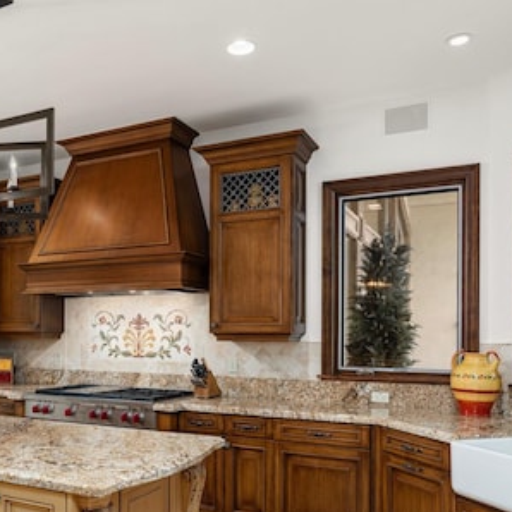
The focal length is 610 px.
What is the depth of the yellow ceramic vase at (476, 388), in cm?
335.2
